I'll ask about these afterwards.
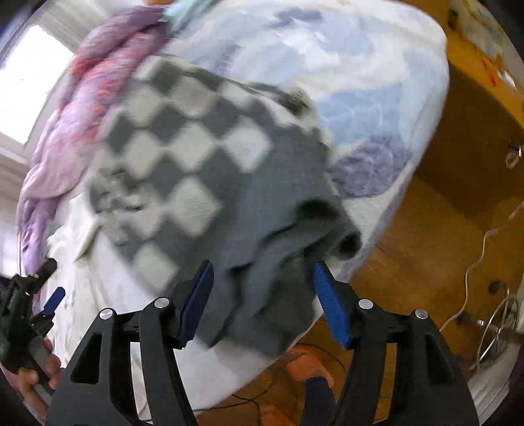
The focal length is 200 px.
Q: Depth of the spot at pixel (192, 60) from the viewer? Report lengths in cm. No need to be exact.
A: 43 cm
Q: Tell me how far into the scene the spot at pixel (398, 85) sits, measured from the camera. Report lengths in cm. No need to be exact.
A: 25 cm
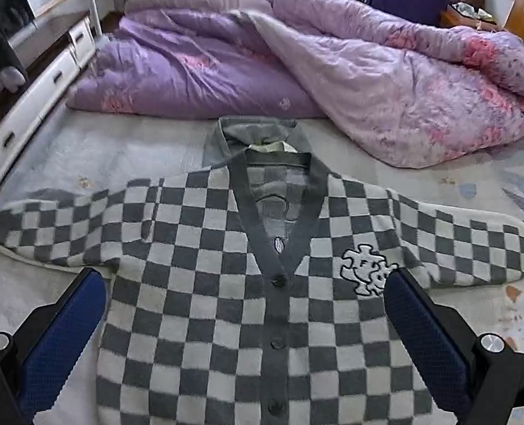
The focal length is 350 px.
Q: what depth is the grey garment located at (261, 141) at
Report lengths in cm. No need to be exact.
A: 83 cm
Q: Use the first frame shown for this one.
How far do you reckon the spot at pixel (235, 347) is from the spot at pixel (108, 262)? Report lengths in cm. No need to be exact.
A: 32 cm
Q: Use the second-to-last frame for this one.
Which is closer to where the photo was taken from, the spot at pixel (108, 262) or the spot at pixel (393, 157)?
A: the spot at pixel (393, 157)
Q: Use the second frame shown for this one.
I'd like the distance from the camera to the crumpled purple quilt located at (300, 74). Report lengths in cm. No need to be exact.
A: 90 cm
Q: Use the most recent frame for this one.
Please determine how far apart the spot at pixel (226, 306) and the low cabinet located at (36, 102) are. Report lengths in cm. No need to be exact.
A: 170 cm
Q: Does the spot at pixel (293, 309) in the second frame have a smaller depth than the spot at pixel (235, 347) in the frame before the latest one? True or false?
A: false
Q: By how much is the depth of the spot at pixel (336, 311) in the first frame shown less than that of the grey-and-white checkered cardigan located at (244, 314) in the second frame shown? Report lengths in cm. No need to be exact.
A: 49 cm
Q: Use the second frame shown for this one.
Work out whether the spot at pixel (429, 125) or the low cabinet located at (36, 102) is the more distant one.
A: the low cabinet located at (36, 102)
